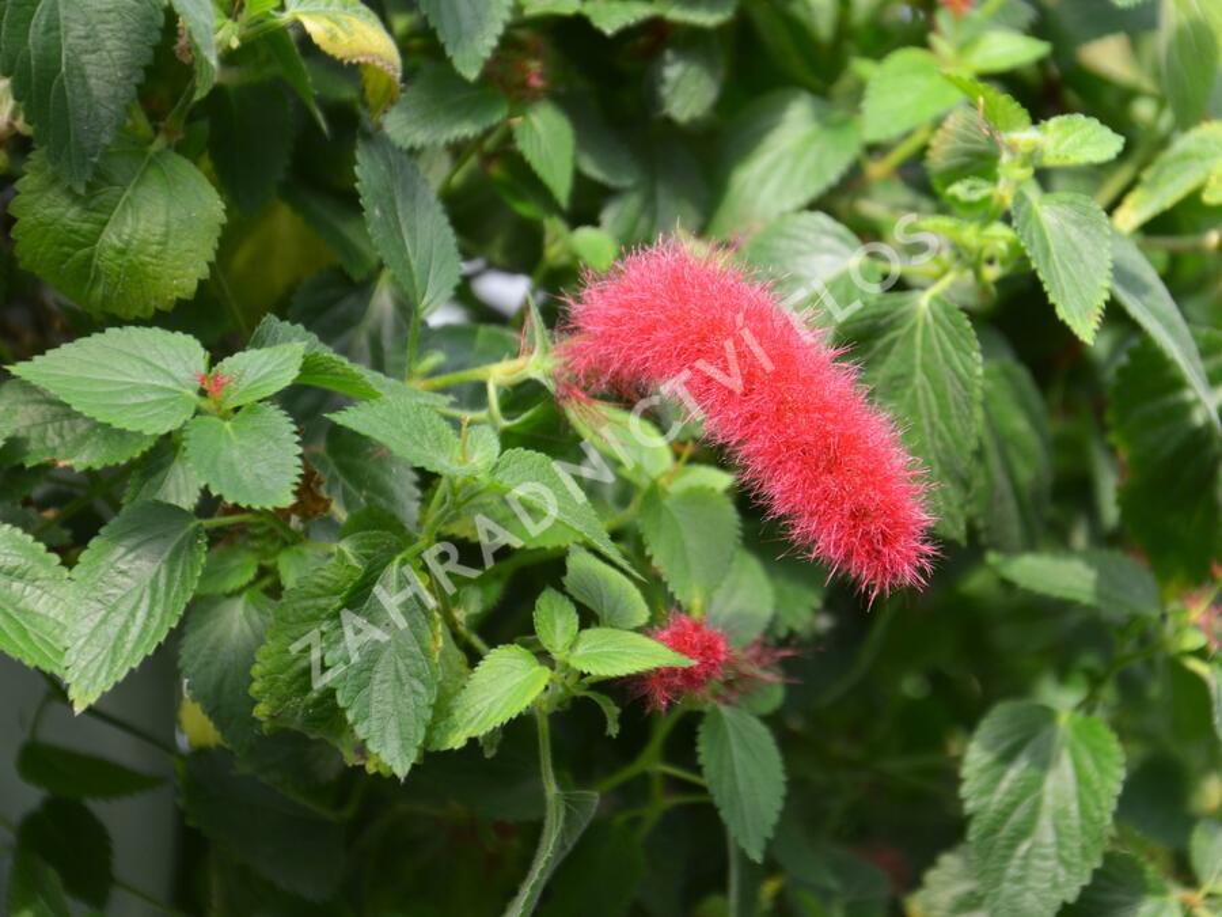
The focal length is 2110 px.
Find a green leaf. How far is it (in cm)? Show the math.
Pixel: (928, 387)
Edge pixels: (898, 295), (963, 537)
Size in pixels = √((963 - 898)² + (537 - 295)²) = 251 px
True size ≈ 4.3 cm
Depth = focal length × true size / size in pixels = 2110 × 4.3 / 251 = 36.1 cm
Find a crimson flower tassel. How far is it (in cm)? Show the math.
Pixel: (761, 404)
Edge pixels: (611, 271), (929, 556)
Size in pixels = √((929 - 611)² + (556 - 271)²) = 427 px
True size ≈ 6.1 cm
Depth = focal length × true size / size in pixels = 2110 × 6.1 / 427 = 30.1 cm
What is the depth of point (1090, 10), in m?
0.43
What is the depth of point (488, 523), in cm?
32.6
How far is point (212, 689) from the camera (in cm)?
32.2
